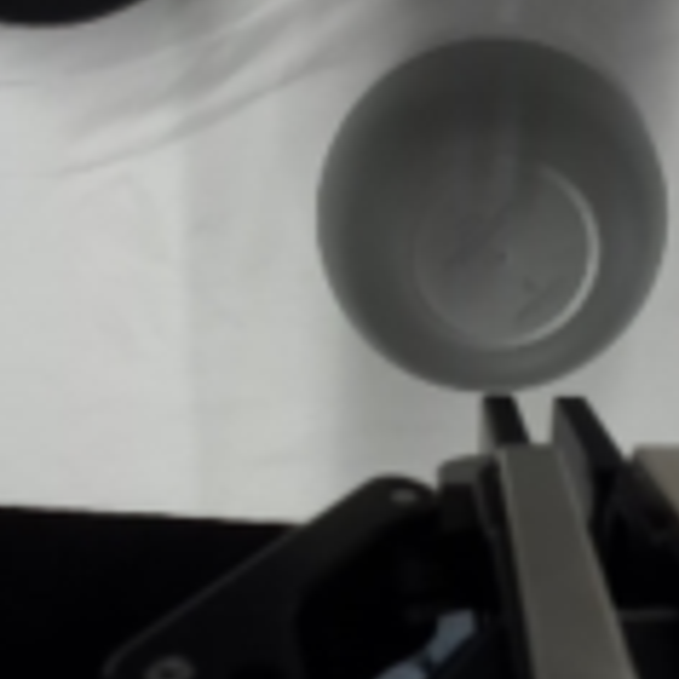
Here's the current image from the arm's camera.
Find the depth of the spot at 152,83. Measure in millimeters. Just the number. 345
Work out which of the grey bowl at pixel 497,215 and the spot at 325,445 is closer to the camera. grey bowl at pixel 497,215
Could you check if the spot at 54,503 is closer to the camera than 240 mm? no
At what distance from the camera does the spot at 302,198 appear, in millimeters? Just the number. 357
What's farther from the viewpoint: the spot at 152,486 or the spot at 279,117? spot at 152,486
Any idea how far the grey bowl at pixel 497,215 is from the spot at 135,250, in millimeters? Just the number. 191
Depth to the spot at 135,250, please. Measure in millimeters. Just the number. 376
